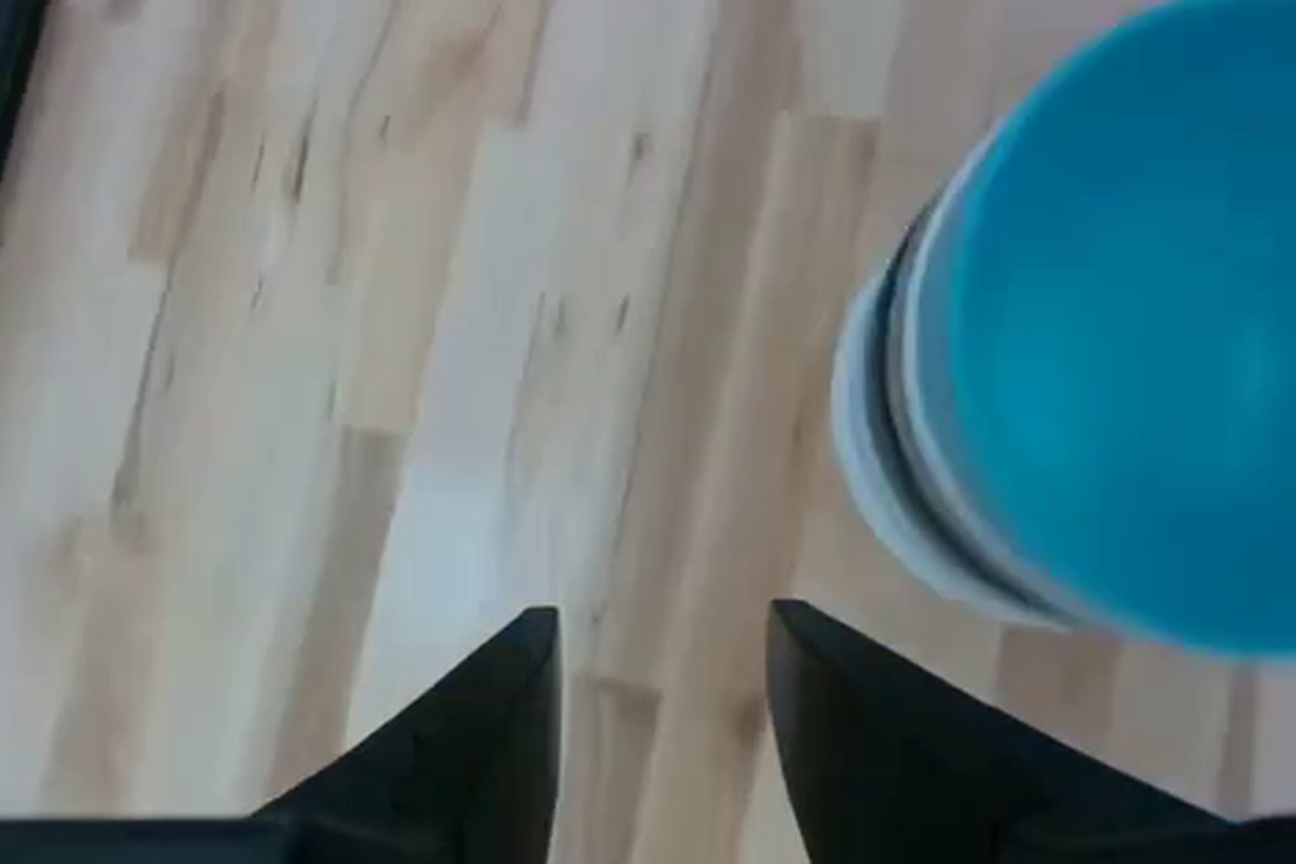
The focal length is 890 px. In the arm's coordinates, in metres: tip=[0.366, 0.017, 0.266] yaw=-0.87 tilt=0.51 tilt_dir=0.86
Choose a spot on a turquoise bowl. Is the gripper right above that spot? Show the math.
Turquoise bowl: pixel (1201, 312)
Spot straight below the gripper: (657, 629)
Gap right in the picture ≈ 0.130 m
Gap up in the picture ≈ 0.073 m
Picture right, in the arm's axes = (cos(yaw), sin(yaw)) = (cos(-0.87), sin(-0.87)) = (0.645, -0.764)
Picture up, in the arm's axes = (-sin(yaw), cos(yaw)) = (0.764, 0.645)
Move = gap right · picture right + gap up · picture up = 0.130 · (0.645, -0.764) + 0.073 · (0.764, 0.645) = (0.140, -0.052) m
New position = tip + move = (0.366, 0.017) + (0.140, -0.052) = (0.506, -0.035) m
Distance to move = √(0.140² + (-0.052)²) = 0.149 m
Lined up (within 0.02 m)? 0.149 ≥ 0.02, so no
